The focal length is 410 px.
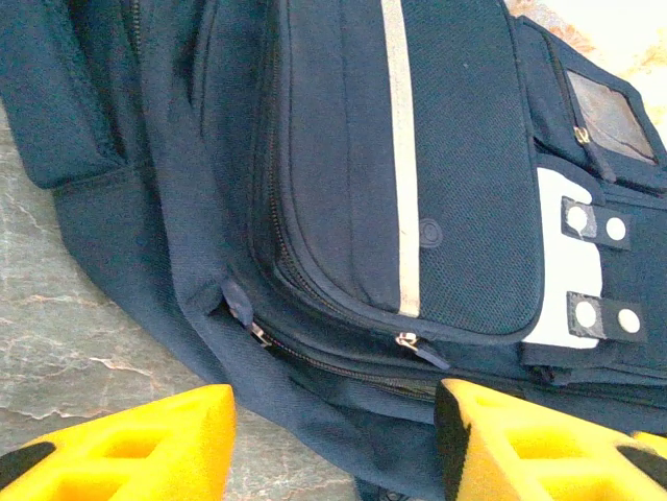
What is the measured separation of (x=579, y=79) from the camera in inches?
12.40

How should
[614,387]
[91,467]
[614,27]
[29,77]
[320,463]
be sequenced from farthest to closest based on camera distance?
[614,27] > [614,387] > [320,463] > [29,77] > [91,467]

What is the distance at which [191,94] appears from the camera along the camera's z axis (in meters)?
0.159

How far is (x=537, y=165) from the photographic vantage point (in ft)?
0.819

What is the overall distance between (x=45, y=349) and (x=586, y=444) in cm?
17.5

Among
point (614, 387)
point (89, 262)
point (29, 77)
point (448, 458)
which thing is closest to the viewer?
point (448, 458)

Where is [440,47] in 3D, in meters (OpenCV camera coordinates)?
(0.061, -0.111, 0.223)

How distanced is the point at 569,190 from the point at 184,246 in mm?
236

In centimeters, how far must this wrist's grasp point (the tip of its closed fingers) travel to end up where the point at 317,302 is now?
6.2

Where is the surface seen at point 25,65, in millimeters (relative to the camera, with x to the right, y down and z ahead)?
(-99, -61, 133)

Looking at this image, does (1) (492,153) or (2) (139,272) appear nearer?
(2) (139,272)

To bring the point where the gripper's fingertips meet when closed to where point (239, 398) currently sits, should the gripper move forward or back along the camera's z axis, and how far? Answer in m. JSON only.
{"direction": "forward", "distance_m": 0.059}

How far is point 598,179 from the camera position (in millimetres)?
279

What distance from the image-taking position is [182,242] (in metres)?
0.143

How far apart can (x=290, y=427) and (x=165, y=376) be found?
0.200 feet

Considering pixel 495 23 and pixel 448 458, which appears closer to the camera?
pixel 448 458

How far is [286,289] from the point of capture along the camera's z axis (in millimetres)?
156

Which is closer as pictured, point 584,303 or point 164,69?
point 164,69

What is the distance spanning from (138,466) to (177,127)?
12.3 cm

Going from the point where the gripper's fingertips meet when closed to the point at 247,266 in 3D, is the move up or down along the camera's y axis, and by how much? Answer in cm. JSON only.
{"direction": "up", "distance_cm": 2.9}

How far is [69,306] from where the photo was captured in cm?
16.2

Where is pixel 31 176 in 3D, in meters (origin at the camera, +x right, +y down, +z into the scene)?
(-0.111, -0.028, 0.151)

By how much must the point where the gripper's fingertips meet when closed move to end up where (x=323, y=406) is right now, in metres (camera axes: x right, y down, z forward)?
(-0.003, 0.027, 0.069)

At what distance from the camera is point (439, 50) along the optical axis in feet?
0.726

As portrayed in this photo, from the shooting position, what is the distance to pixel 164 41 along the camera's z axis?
153 millimetres

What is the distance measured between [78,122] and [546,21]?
438 mm

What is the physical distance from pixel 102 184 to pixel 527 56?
0.919 ft
